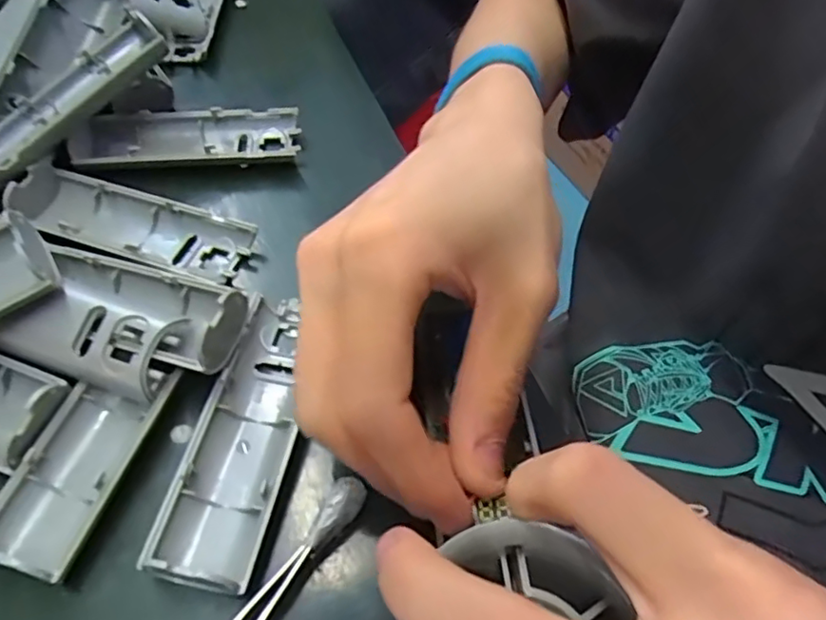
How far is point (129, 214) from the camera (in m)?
0.247
